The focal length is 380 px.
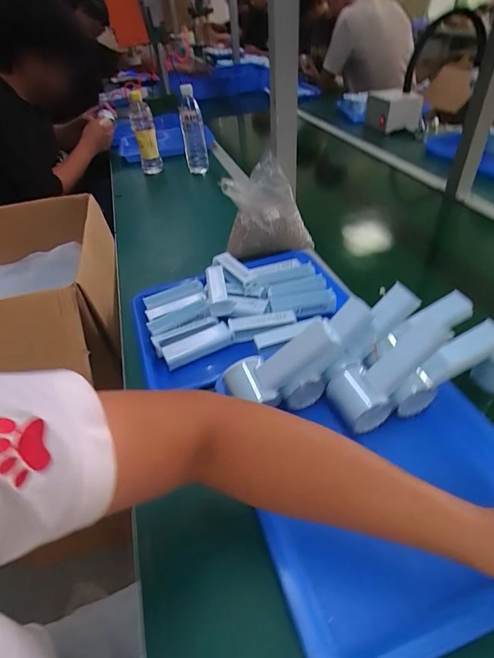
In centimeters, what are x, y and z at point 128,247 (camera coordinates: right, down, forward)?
(-42.7, -29.2, 135.9)

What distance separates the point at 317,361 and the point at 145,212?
0.988m

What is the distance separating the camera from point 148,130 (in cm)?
114.5

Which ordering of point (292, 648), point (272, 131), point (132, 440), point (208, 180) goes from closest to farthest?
point (132, 440) → point (292, 648) → point (272, 131) → point (208, 180)

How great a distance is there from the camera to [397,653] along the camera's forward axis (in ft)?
0.908

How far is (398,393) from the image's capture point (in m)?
0.424

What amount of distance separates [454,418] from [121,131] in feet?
4.828

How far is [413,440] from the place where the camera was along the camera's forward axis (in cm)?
45.5

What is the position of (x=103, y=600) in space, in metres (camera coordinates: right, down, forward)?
(-0.186, 0.351, 0.488)

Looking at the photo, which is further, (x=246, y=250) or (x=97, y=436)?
(x=246, y=250)

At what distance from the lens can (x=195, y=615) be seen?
13.36 inches

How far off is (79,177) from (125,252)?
1.521ft

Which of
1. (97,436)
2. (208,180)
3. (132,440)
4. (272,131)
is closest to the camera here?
(97,436)

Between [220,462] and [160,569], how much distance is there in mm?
167

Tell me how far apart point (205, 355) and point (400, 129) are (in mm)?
1195

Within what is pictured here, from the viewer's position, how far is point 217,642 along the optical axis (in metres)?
0.322

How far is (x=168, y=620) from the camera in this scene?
0.338 meters

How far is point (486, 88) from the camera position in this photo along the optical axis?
2.453ft

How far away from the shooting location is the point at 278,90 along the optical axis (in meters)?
0.630

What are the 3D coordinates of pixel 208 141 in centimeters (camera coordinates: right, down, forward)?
(-13.6, -66.1, 133.5)

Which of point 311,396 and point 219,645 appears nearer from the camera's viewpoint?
point 219,645

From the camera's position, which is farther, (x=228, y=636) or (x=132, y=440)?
(x=228, y=636)

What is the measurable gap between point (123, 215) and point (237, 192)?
24.80 inches
